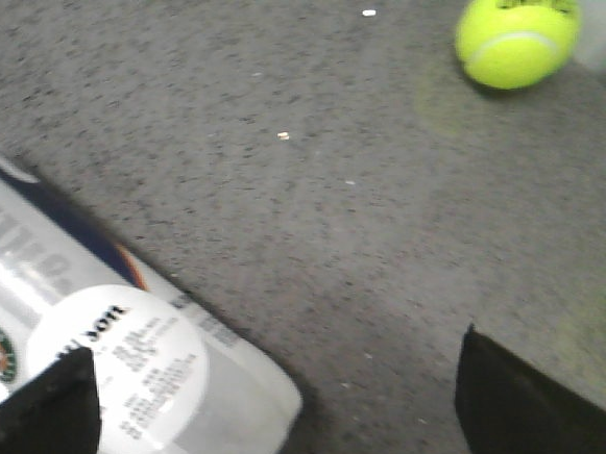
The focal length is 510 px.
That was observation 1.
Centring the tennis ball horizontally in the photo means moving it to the left.
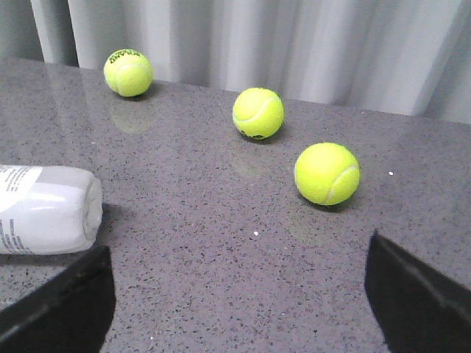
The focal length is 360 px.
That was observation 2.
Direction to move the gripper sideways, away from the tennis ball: left.
